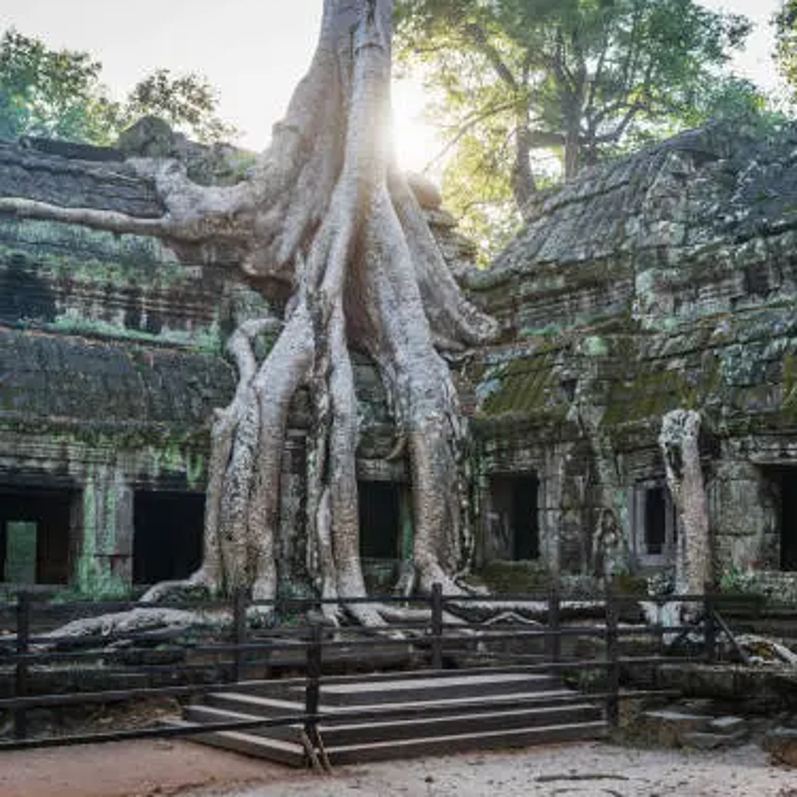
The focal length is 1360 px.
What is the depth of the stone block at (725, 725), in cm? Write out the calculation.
Endpoints: (708, 725), (747, 725)
True size ≈ 24.4 cm
Size in pixels = 747 - 708 = 39 px
Distance = focal length × true size / size in pixels = 1360 × 24.4 / 39 = 850.9 cm
